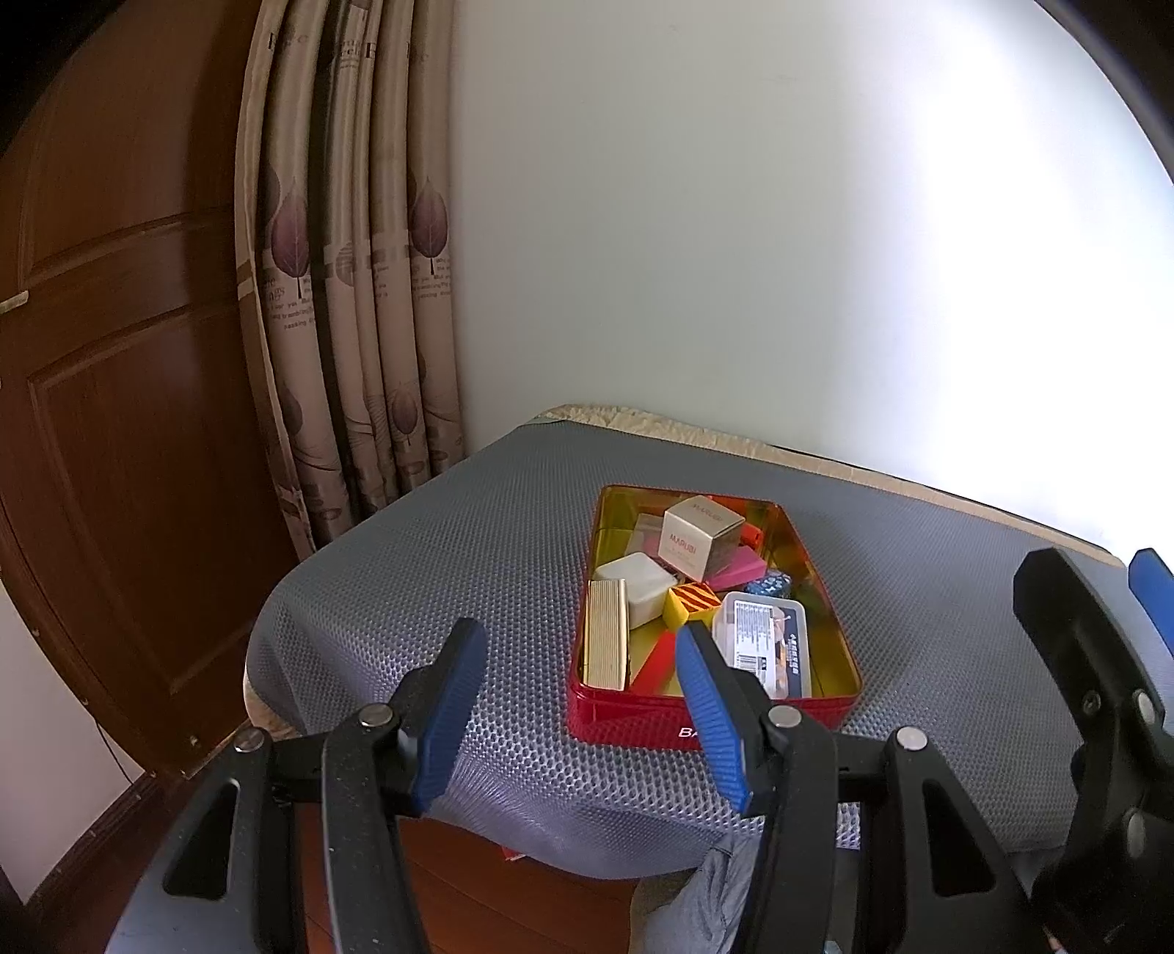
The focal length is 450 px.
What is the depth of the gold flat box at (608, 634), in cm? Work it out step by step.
True size ≈ 2.9 cm
Opposite edges: (582, 634), (629, 635)
Size in the image = √((629 - 582)² + (635 - 634)²) = 47 px
Distance = focal length · true size / size in the image = 450 · 2.9 / 47 = 27.8 cm
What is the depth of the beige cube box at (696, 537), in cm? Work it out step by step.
True size ≈ 6.0 cm
Opposite edges: (677, 571), (717, 502)
Size in the image = √((717 - 677)² + (571 - 502)²) = 80 px
Distance = focal length · true size / size in the image = 450 · 6.0 / 80 = 33.8 cm
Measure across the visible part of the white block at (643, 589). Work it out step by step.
True size ≈ 5.3 cm
Opposite edges: (621, 558), (660, 613)
Size in the image = √((660 - 621)² + (613 - 558)²) = 67 px
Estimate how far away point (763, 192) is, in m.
0.504
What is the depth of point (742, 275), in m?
0.584
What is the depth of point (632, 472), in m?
0.568
